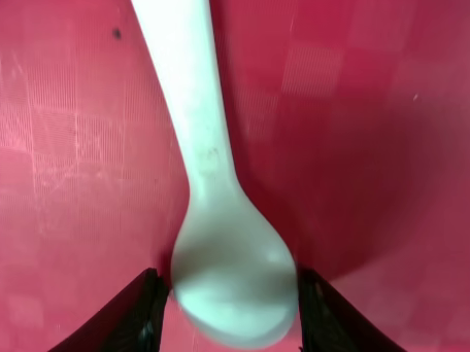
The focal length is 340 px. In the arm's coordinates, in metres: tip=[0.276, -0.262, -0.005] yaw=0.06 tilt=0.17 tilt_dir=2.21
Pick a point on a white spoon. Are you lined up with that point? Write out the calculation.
White spoon: at (233, 262)
Where the gripper would land: (229, 285)
Error right in the image ~ 0.002 m
Error up in the image ~ 0.009 m
Image right, in the arm's axes = (cos(yaw), sin(yaw)) = (cos(0.06), sin(0.06)) = (0.998, 0.060)
Image up, in the arm's axes = (-sin(yaw), cos(yaw)) = (-0.060, 0.998)
Move = error right * image right + error up * image up = 0.002 * (0.998, 0.060) + 0.009 * (-0.060, 0.998) = (0.001, 0.009) m
Goal = tip + move = (0.276, -0.262) + (0.001, 0.009) = (0.277, -0.253) m
Length of the move = sqrt(0.001**2 + 0.009**2) = 0.009 m
Lined up (within 0.02 m)? 0.009 < 0.02, so yes
